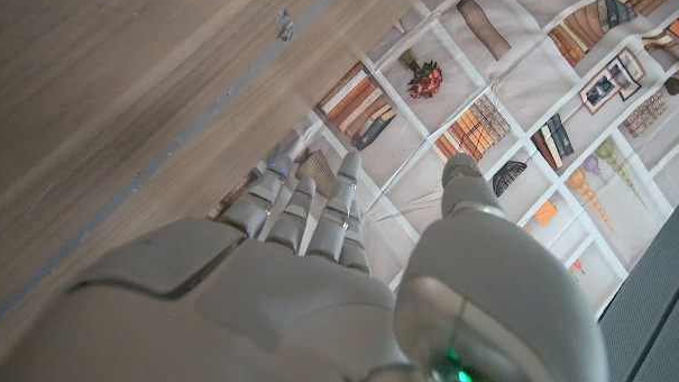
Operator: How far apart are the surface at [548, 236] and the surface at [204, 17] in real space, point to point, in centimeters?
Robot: Around 77.9 cm.
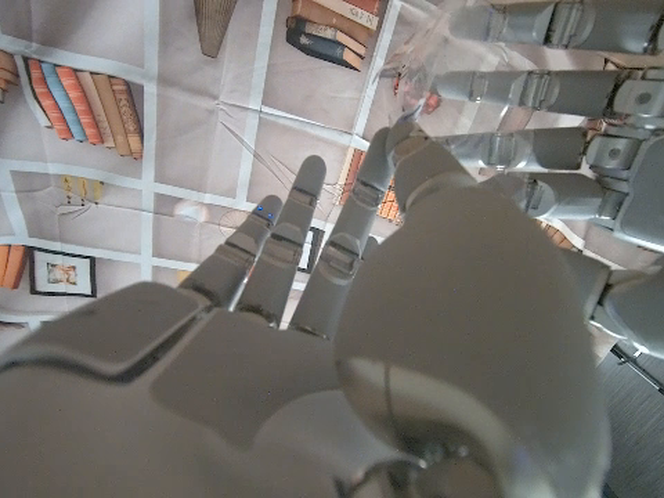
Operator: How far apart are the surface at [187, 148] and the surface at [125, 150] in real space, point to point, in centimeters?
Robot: Around 9.6 cm.
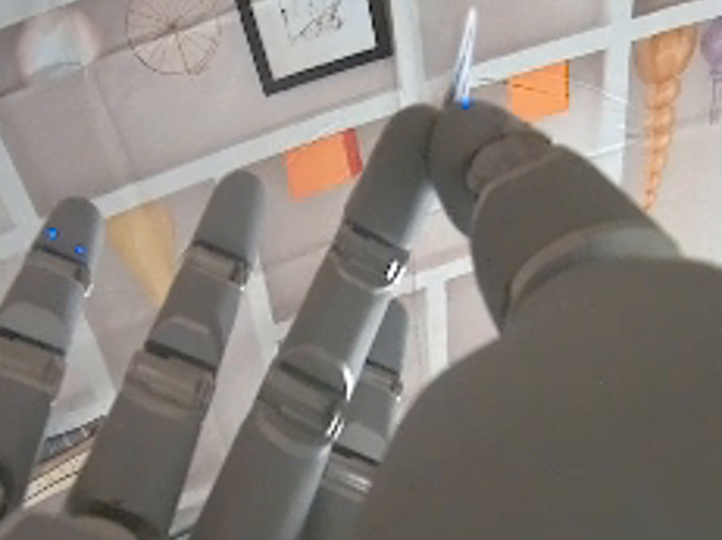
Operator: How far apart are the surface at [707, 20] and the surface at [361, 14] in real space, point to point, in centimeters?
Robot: Around 31.4 cm.
